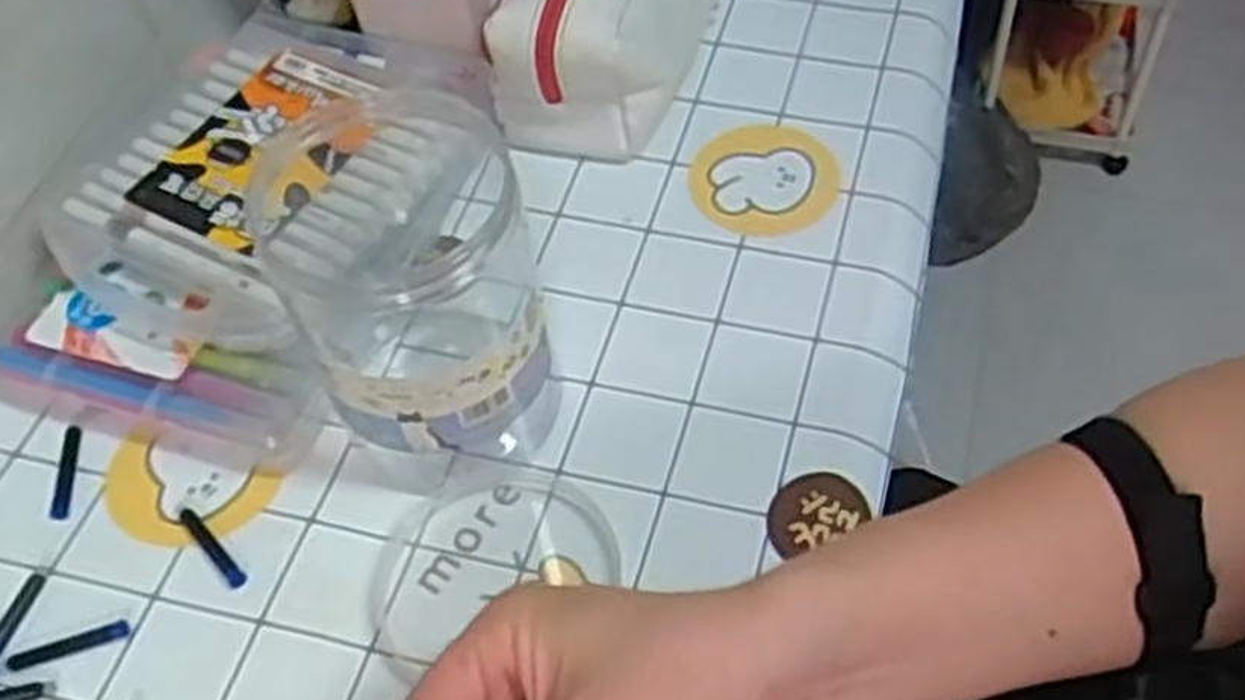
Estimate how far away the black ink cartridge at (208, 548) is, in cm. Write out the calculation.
Edge pixels: (180, 508), (242, 587)
Real size: about 4.3 cm
Size in pixels = sqrt((242 - 180)^2 + (587 - 508)^2) = 100 px
Focal length: about 1210 px
Distance = focal length * real size / size in pixels = 1210 * 4.3 / 100 = 52.0 cm
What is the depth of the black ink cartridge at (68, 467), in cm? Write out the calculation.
Edge pixels: (75, 425), (58, 521)
Real size: about 4.4 cm
Size in pixels = sqrt((75 - 58)^2 + (521 - 425)^2) = 97 px
Distance = focal length * real size / size in pixels = 1210 * 4.4 / 97 = 54.9 cm
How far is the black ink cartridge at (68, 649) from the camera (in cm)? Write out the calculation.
Edge pixels: (5, 667), (130, 627)
Real size: about 5.3 cm
Size in pixels = sqrt((130 - 5)^2 + (667 - 627)^2) = 131 px
Distance = focal length * real size / size in pixels = 1210 * 5.3 / 131 = 49.0 cm
